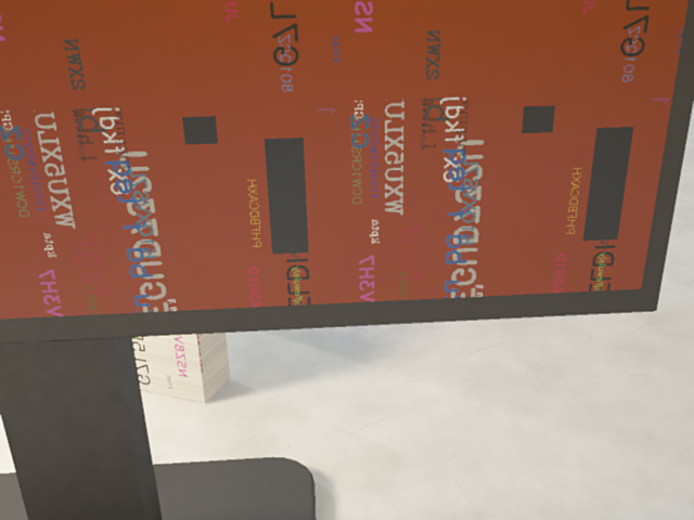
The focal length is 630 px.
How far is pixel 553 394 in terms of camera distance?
1.527 feet

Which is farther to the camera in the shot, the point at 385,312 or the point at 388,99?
the point at 385,312

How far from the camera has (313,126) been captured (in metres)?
0.232

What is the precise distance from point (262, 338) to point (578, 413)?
26.7 centimetres

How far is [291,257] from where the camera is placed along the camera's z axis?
251 mm

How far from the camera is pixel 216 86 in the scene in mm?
225

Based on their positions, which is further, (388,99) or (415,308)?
(415,308)

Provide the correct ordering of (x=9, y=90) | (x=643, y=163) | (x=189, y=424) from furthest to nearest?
1. (x=189, y=424)
2. (x=643, y=163)
3. (x=9, y=90)

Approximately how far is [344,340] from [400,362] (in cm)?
6.0

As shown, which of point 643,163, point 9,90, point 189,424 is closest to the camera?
point 9,90

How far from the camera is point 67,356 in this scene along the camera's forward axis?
0.890 feet

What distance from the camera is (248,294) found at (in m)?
0.255

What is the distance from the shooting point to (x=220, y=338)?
18.68 inches

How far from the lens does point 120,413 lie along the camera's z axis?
28.3cm

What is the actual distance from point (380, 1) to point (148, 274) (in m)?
0.136

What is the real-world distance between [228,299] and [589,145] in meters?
0.155

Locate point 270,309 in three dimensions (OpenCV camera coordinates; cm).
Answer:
(-3.2, 2.0, 25.9)

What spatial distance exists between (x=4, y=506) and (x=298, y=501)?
0.549ft

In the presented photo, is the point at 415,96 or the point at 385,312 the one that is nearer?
the point at 415,96

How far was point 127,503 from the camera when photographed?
0.302 m

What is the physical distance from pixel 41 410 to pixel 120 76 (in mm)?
155

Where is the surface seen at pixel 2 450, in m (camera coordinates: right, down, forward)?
(-0.231, 0.127, 0.419)

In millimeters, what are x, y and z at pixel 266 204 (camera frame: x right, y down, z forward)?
(-31, -22, 242)
